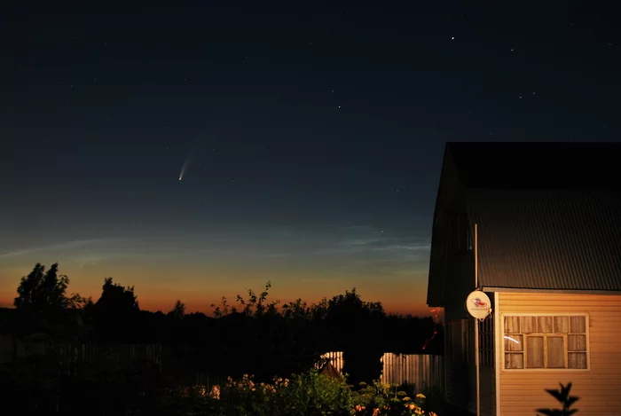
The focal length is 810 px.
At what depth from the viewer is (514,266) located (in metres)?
18.6

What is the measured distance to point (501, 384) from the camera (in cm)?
1883

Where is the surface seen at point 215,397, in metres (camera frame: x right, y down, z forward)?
(-1.77, 3.52, 15.01)

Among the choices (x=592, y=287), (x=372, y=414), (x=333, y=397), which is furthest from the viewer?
(x=592, y=287)

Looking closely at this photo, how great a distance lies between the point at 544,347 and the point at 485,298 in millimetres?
3112

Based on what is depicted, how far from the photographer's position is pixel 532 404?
18781mm

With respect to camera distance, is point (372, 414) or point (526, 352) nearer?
point (372, 414)

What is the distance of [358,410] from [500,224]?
9.34 metres

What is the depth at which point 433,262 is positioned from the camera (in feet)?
86.8

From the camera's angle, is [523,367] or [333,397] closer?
[333,397]

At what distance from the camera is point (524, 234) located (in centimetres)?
1917

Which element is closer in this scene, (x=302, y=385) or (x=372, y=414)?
(x=372, y=414)

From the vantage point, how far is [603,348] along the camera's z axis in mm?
18859

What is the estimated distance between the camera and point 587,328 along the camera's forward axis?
1894cm

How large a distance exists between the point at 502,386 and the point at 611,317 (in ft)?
10.0

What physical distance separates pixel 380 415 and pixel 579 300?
9583 millimetres

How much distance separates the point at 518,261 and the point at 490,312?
4.57 feet

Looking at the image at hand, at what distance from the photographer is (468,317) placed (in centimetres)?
2192

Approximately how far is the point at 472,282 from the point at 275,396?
8.13 metres

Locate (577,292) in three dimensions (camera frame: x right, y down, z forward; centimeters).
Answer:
(601, 189, 1817)

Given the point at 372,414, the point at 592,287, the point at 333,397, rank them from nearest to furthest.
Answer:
the point at 372,414 → the point at 333,397 → the point at 592,287

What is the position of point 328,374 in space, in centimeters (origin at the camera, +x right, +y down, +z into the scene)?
(41, 378, 1834)

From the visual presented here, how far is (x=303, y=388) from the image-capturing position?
574 inches
